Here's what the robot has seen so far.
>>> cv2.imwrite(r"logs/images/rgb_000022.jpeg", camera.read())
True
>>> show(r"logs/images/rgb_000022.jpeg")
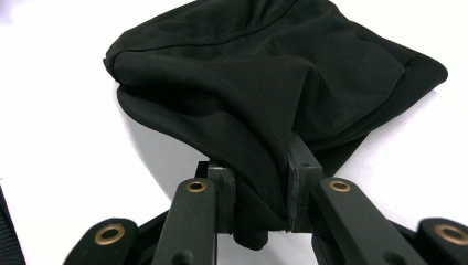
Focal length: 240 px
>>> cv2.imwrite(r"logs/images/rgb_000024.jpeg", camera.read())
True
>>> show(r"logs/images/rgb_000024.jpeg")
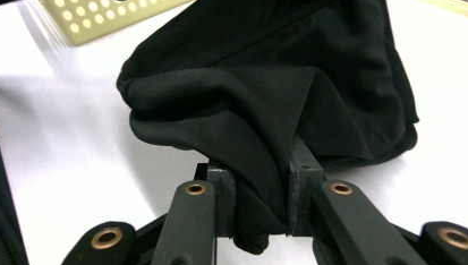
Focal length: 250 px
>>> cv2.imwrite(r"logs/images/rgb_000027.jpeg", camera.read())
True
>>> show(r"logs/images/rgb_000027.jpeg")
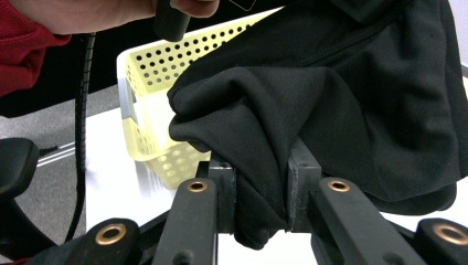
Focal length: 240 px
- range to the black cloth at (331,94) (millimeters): 114
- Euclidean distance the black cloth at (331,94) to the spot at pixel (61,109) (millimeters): 1720
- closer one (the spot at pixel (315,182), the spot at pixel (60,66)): spot at pixel (315,182)
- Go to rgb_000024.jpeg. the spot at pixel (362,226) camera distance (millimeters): 55
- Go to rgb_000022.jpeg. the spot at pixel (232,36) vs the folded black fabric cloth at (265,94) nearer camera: folded black fabric cloth at (265,94)
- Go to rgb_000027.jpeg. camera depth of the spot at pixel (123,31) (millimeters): 1076
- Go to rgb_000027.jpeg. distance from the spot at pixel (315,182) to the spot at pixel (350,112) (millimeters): 57
